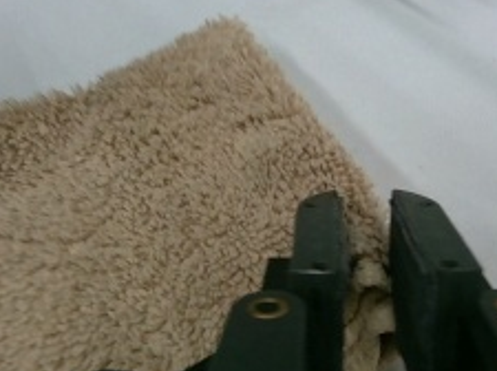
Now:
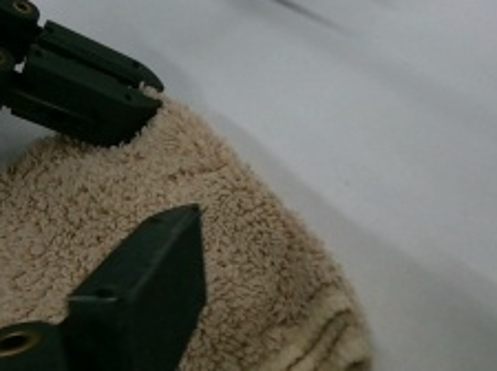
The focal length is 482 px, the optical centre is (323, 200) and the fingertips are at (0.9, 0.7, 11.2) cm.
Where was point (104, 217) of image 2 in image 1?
[174, 162]
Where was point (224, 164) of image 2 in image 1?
[295, 112]
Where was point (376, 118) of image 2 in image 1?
[457, 108]
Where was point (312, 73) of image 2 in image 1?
[396, 56]
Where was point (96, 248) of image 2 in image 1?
[161, 189]
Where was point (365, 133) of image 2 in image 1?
[443, 122]
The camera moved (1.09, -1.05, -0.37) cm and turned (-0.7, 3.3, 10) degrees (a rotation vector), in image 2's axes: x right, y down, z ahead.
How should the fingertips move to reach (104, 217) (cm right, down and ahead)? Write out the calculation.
In image 1: (174, 162)
Lens distortion: small
With the camera's turn undone = (174, 162) rotated by (0.7, -3.3, -10) degrees = (138, 185)
Disparity in x = 138 - 104 = 34 px
Pixels from centre = 138 - 323 = -185 px
Depth = (focal length * move right - pixels from centre * move ahead) / disparity = (482 * 1.09 - (-185) * (-0.37)) / 34 = (525.38 - 68.45) / 34 = 456.93 / 34 = 13.4 cm
Right of the camera = (x - centre x) * depth / focal length = (104 - 323) * 13.4 / 482 = -6.1 cm
Down from the camera = (y - centre y) * depth / focal length = (217 - 200) * 13.4 / 482 = 0.5 cm
From the fingertips = (right, down, depth) - fingertips = (-6.1, 0.5, 13.4) - (0.9, 0.7, 11.2) = (-7.0, -0.2, 2.2) cm
Is that point where the fingertips would close? no
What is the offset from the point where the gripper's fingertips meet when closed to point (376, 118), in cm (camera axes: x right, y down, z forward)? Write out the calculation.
In image 1: (457, 108)
Lens distortion: small
With the camera's turn undone = (457, 108) rotated by (0.7, -3.3, -10) degrees = (410, 84)
Disparity in x = 410 - 376 = 34 px
Pixels from centre = 410 - 323 = 87 px
Depth = (focal length * move right - pixels from centre * move ahead) / disparity = (482 * 1.09 - 87 * (-0.37)) / 34 = (525.38 - (-32.19)) / 34 = 557.57 / 34 = 16.4 cm
Right of the camera = (x - centre x) * depth / focal length = (376 - 323) * 16.4 / 482 = 1.8 cm
Down from the camera = (y - centre y) * depth / focal length = (118 - 200) * 16.4 / 482 = -2.8 cm
From the fingertips = (right, down, depth) - fingertips = (1.8, -2.8, 16.4) - (0.9, 0.7, 11.2) = (0.9, -3.5, 5.2) cm
Is that point where the fingertips would close? no
